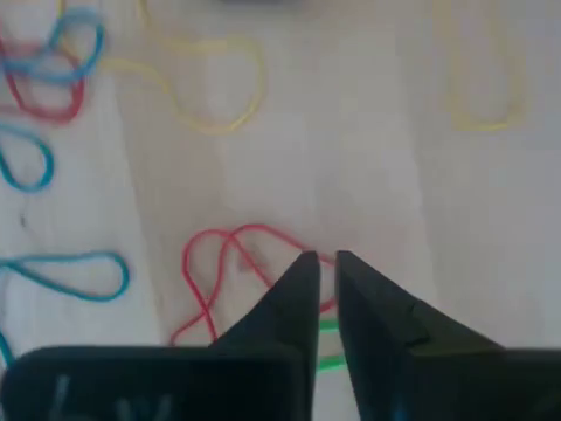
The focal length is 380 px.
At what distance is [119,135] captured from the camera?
195mm

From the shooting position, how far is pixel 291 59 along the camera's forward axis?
7.34 inches

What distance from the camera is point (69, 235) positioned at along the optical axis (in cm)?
19.9

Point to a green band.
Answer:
(330, 365)

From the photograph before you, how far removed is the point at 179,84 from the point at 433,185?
13.5cm

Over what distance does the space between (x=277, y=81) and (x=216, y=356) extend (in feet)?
0.557

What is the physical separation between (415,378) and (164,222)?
0.529 ft

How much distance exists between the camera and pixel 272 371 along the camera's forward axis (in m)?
0.034

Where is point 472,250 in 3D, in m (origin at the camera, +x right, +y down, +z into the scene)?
(0.094, 0.020, 0.184)

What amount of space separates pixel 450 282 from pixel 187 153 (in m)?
0.146

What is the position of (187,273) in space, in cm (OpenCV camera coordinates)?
(-4.8, 3.2, 19.5)

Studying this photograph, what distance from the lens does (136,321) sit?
0.199m

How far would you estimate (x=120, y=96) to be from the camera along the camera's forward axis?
0.635 feet

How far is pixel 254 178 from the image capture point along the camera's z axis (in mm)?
191

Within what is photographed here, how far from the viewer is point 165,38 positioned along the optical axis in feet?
0.625
